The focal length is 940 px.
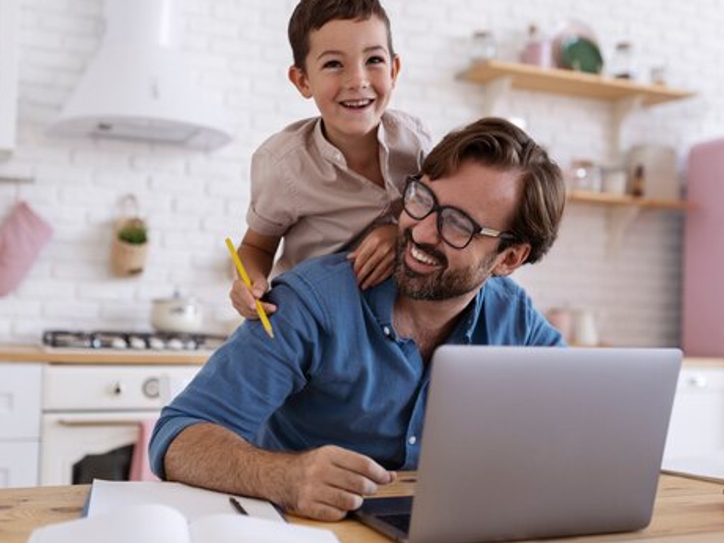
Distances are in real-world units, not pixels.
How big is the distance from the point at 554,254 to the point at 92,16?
2318mm

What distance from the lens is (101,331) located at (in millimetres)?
3496

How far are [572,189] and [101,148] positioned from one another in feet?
6.85

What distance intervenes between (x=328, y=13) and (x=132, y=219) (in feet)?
6.76

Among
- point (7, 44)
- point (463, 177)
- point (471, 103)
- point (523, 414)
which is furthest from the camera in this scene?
point (471, 103)

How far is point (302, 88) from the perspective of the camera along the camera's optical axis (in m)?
1.96

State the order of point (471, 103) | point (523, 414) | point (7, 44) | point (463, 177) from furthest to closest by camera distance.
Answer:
point (471, 103) > point (7, 44) > point (463, 177) > point (523, 414)

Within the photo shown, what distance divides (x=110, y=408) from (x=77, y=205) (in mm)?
991

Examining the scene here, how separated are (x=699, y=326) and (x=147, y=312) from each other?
8.50 ft

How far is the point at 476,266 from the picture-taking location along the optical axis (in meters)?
1.63

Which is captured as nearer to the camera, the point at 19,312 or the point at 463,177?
the point at 463,177

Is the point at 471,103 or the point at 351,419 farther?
the point at 471,103

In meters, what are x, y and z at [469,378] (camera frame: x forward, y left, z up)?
(1.03, -0.12, -0.12)

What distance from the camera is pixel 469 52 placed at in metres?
4.30

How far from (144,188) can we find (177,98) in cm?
53

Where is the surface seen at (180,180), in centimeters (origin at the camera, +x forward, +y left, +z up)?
(382, 74, 37)

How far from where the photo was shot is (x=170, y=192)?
381 cm

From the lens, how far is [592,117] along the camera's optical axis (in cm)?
459

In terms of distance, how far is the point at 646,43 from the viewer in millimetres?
4708

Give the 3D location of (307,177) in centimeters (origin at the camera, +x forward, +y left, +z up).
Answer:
(193, 11, 19)

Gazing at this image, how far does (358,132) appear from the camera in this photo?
188cm

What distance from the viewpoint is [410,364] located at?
1.69 m

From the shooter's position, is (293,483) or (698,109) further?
(698,109)
